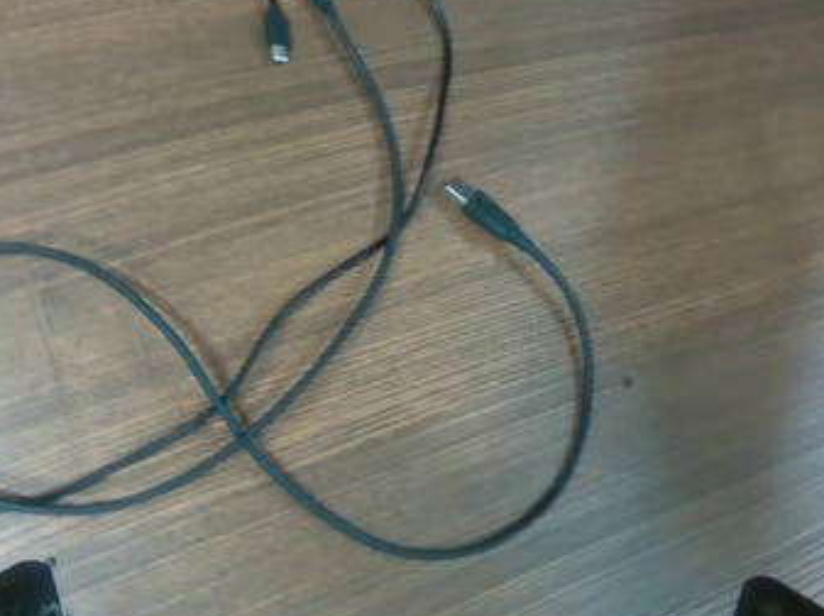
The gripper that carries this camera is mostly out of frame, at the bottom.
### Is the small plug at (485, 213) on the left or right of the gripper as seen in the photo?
Looks like right.

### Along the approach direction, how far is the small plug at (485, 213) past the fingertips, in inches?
Looks like 12 in.

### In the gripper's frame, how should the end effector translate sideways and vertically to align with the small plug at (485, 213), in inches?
Go 1 in to the right and 2 in down.

